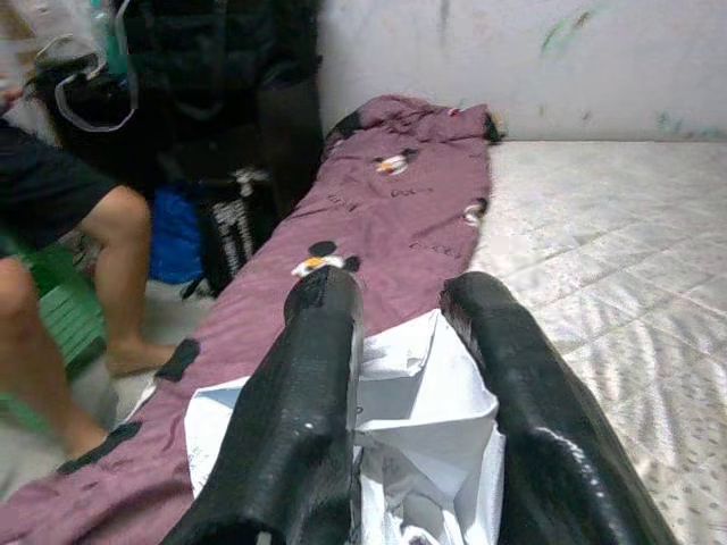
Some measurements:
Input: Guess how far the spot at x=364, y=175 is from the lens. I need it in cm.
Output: It's roughly 110.2 centimeters from the lens.
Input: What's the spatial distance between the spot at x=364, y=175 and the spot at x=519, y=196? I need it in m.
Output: Somewhere around 0.359 meters.
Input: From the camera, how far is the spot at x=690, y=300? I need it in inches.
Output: The camera is 27.0 inches from the spot at x=690, y=300.
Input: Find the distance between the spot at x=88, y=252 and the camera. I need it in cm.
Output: 111.9 centimeters, roughly.
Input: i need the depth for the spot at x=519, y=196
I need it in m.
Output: Somewhere near 1.021 meters.
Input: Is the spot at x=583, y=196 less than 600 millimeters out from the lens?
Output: No
